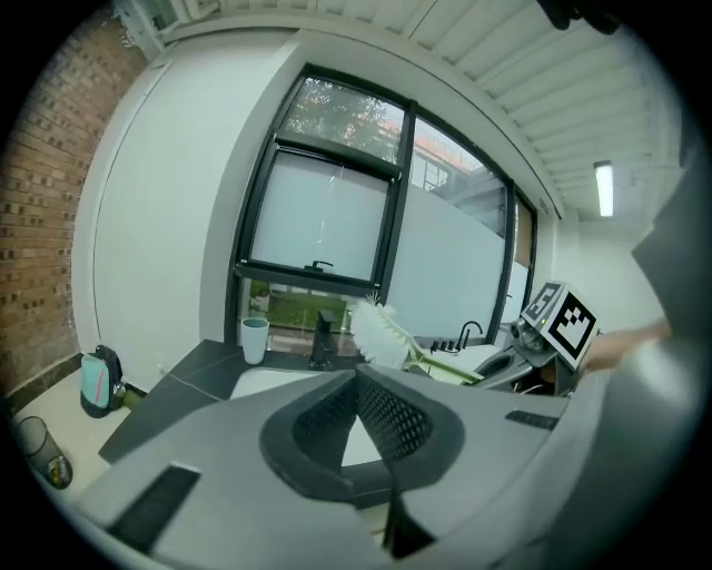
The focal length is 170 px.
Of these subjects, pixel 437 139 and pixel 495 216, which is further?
pixel 495 216

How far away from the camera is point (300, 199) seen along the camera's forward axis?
1026 mm

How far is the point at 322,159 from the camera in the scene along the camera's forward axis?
3.309 ft

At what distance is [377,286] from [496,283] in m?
1.761

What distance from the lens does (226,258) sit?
0.869 m

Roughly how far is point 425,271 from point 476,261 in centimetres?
77.1

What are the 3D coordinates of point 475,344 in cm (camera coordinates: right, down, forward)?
(152.4, 77.5, 182.3)

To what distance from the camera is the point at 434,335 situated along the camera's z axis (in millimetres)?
1522

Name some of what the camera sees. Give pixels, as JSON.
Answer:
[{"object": "bristles", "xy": [377, 333]}]

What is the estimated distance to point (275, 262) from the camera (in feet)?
3.412

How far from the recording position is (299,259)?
108.3cm

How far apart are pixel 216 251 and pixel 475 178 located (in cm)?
247.9

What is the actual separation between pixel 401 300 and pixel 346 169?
3.559ft

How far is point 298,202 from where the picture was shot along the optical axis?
102.4cm

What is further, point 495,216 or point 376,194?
point 495,216

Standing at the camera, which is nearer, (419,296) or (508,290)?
(419,296)

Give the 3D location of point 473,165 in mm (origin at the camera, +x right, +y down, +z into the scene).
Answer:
(1352, -1381, 1471)

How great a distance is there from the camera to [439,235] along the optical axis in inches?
54.93
